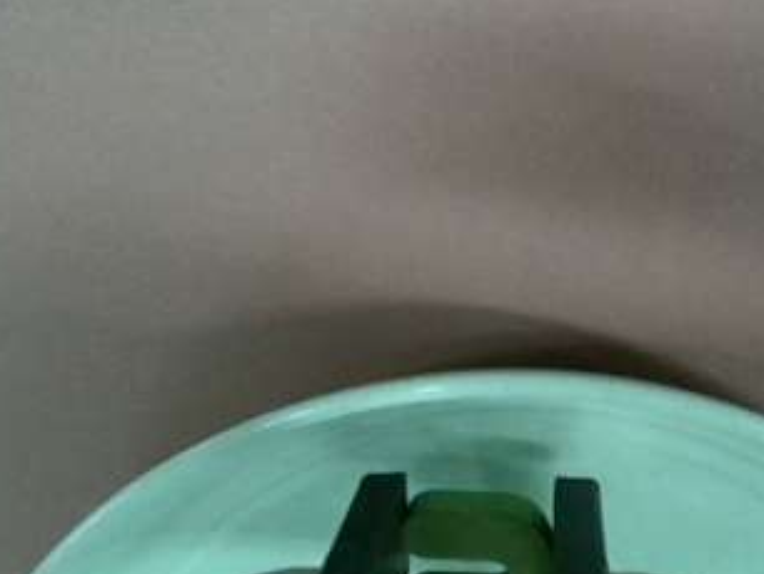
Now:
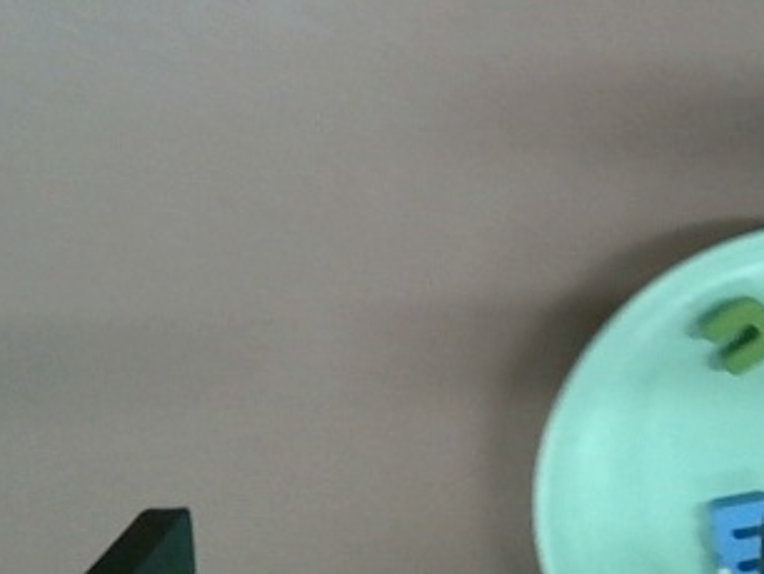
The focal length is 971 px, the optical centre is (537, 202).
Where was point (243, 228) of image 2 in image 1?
out of view
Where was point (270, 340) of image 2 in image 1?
out of view
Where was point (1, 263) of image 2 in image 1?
out of view
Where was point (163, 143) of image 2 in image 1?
out of view
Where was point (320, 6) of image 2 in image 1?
out of view
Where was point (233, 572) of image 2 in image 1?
out of view
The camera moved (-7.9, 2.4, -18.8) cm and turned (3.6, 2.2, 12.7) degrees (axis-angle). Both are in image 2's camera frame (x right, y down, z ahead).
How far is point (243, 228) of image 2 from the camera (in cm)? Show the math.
Same point in image 1: out of view, so can't triangulate
Estimated depth ≈ 34.4 cm
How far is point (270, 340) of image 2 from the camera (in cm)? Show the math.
Same point in image 1: out of view, so can't triangulate
Estimated depth ≈ 35.2 cm
